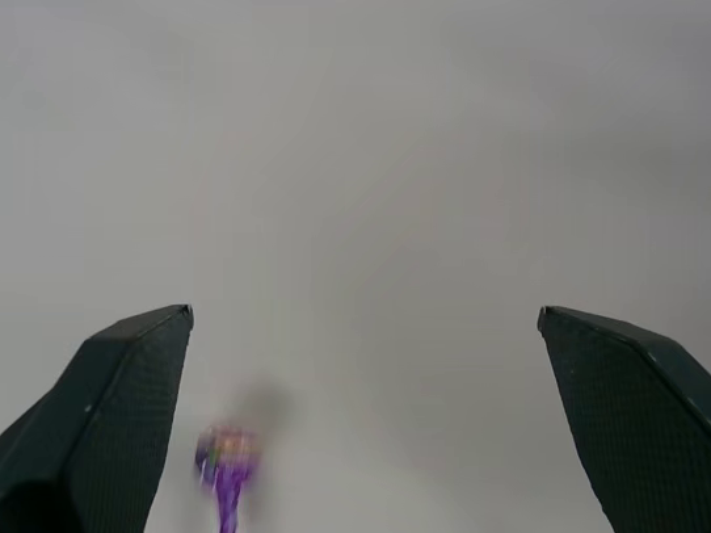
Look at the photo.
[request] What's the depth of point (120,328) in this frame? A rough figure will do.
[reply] Close to 3 inches.
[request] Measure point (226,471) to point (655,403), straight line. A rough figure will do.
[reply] Just about 6 inches.
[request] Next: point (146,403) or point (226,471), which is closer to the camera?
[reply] Pretty sure it's point (146,403).
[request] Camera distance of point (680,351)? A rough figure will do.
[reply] Point (680,351) sits about 3 inches away.
